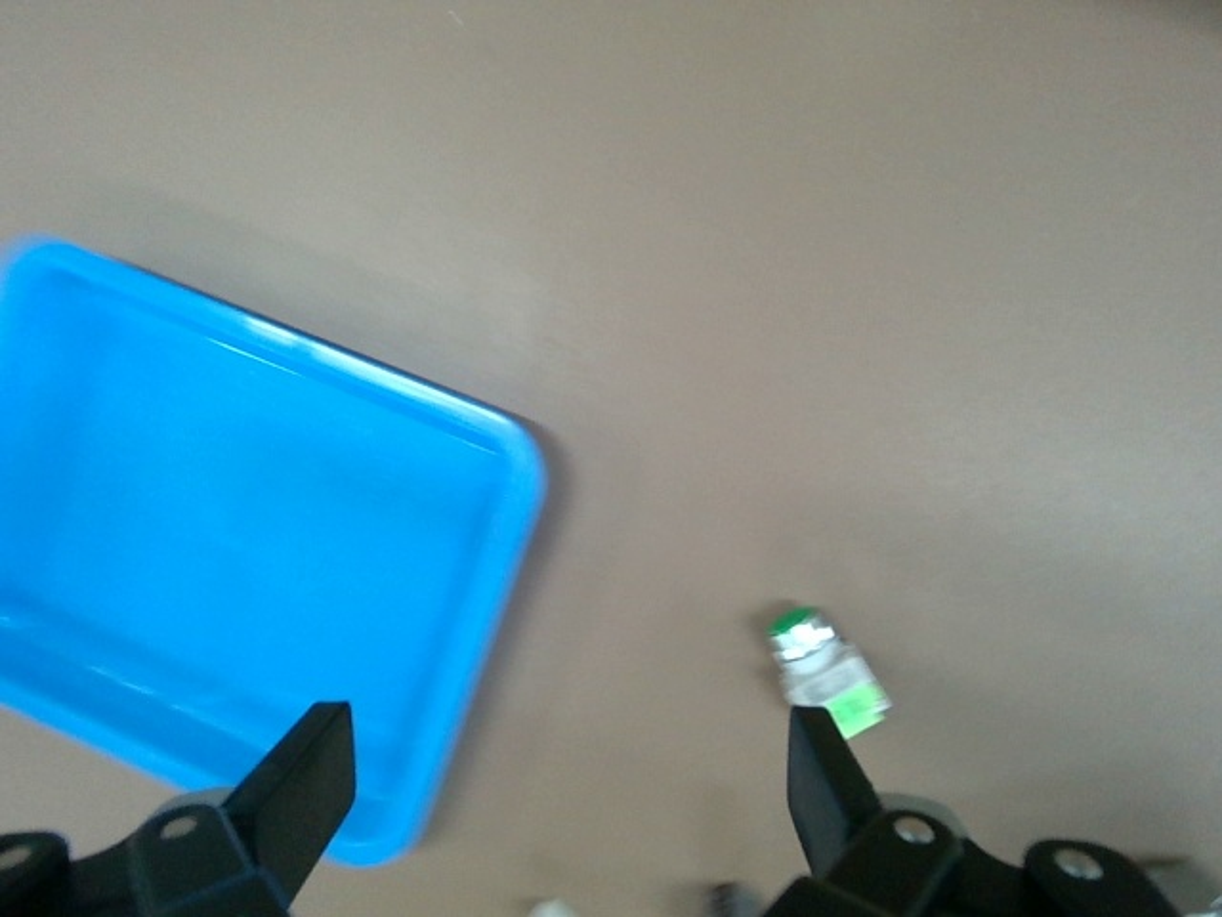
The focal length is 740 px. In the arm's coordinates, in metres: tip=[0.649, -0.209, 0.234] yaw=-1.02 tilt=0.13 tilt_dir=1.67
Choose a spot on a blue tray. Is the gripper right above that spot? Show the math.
Blue tray: pixel (256, 524)
Where the gripper would land: (652, 568)
Offset right in the image ≈ -0.229 m
Offset up in the image ≈ 0.025 m
Image right, in the arm's axes = (cos(yaw), sin(yaw)) = (cos(-1.02), sin(-1.02)) = (0.523, -0.852)
Image up, in the arm's axes = (-sin(yaw), cos(yaw)) = (0.852, 0.523)
Move = offset right * image right + offset up * image up = -0.229 * (0.523, -0.852) + 0.025 * (0.852, 0.523) = (-0.098, 0.208) m
Goal = tip + move = (0.649, -0.209) + (-0.098, 0.208) = (0.551, -0.001) m
Distance to move = sqrt((-0.098)^2 + 0.208^2) = 0.230 m
Lined up (within 0.02 m)? 0.230 >= 0.02, so no
